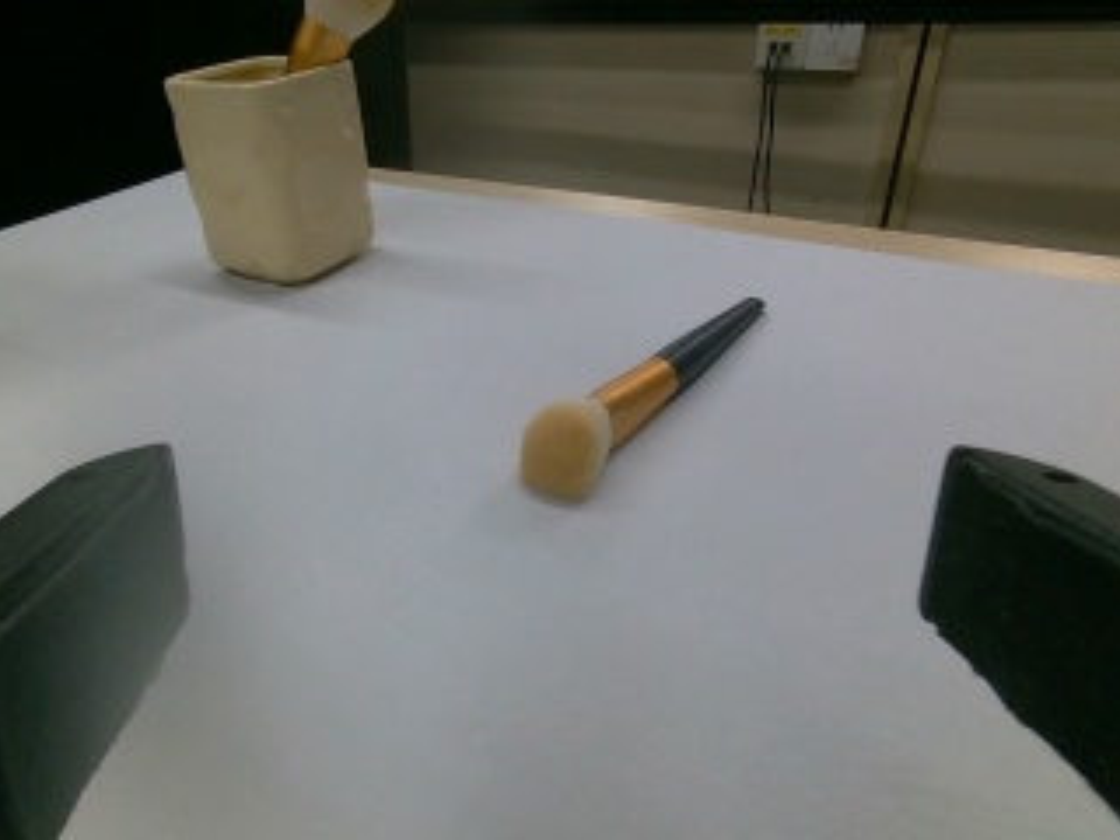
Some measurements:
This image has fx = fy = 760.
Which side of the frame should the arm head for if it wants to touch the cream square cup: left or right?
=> left
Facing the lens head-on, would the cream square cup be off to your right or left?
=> right
